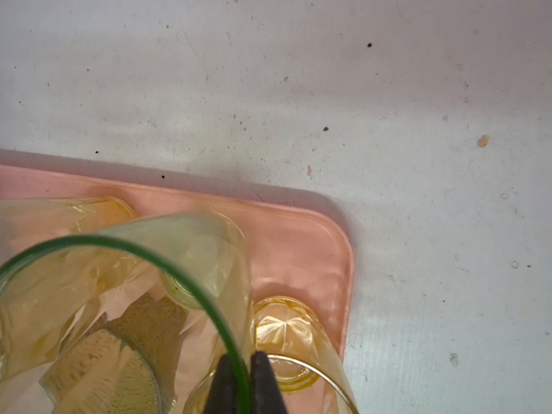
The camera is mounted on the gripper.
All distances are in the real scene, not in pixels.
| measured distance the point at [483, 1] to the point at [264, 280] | 221 millimeters |
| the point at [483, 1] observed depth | 221 millimeters |
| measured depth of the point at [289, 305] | 251 millimeters |
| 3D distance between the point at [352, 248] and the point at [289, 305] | 58 millimeters |
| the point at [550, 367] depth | 251 millimeters |
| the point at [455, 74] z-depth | 228 millimeters |
